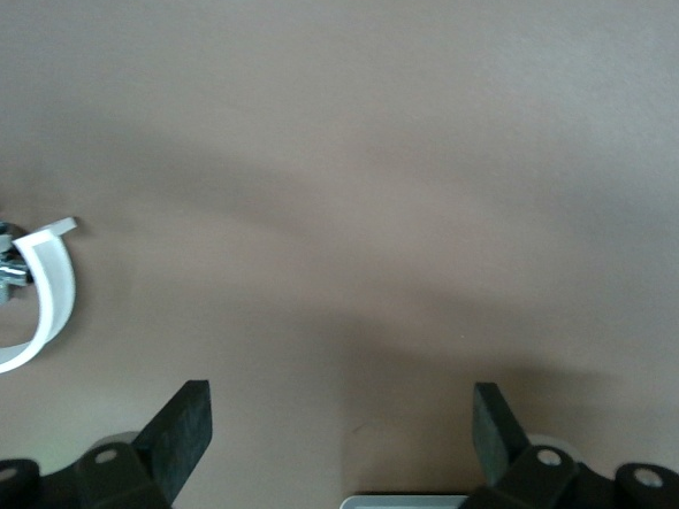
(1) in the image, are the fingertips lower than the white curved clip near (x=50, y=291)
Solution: Yes.
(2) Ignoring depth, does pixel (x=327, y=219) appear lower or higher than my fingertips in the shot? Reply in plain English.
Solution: Pixel (x=327, y=219) is higher in the shot.
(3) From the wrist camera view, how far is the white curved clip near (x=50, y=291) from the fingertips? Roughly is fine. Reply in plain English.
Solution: Distance from the fingertips to the white curved clip near (x=50, y=291): 243mm.
